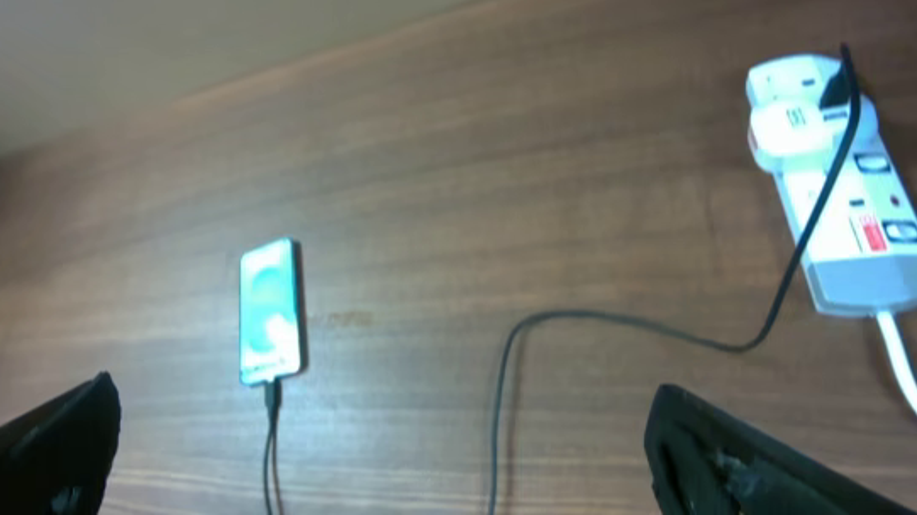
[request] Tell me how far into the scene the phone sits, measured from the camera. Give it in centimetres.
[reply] 57.5 centimeters
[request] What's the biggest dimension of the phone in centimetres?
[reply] 14.8 centimeters
